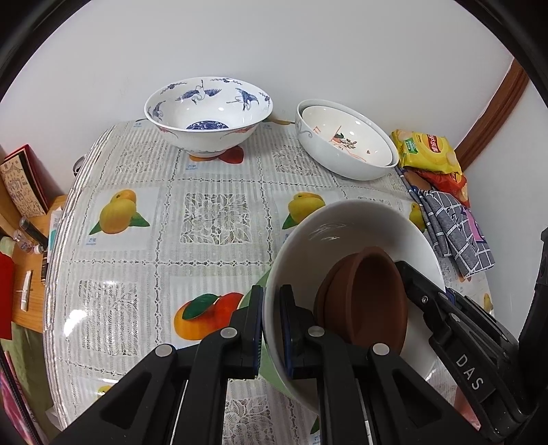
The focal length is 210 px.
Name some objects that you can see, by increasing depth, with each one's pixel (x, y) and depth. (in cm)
- brown clay bowl: [362, 299]; 12.4 cm
- white floral bowl: [204, 117]; 29.9 cm
- yellow chip bag: [422, 151]; 35.0 cm

